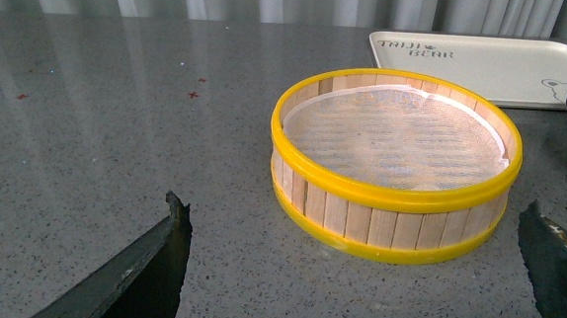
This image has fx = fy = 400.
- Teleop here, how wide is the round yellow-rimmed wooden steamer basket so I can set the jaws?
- 18.1 cm
